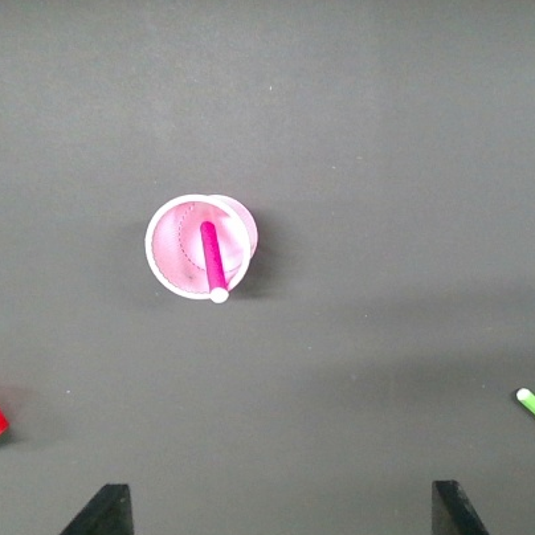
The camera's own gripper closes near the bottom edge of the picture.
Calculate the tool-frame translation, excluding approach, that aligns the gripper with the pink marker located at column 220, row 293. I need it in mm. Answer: left by 71, up by 63
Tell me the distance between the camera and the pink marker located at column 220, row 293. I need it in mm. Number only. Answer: 433
